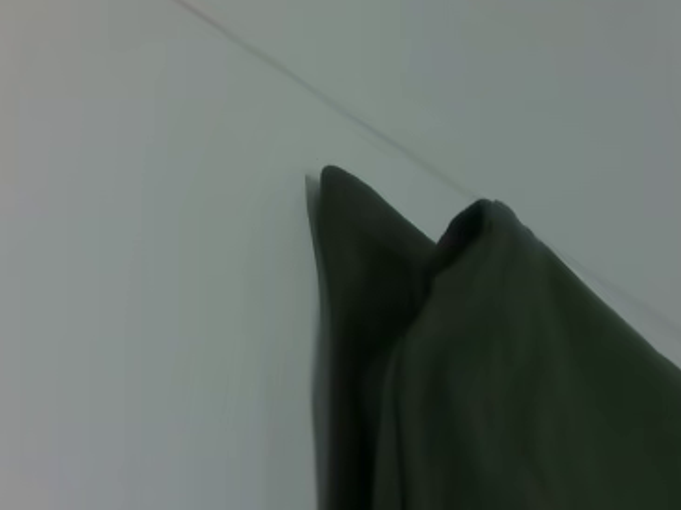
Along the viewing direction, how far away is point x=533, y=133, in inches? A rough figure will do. approximately 19 inches
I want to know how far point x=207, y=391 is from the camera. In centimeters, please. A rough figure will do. approximately 25 centimeters
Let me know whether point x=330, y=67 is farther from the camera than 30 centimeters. yes
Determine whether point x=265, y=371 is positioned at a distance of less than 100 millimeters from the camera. no
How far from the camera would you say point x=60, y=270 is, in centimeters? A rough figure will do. approximately 24 centimeters
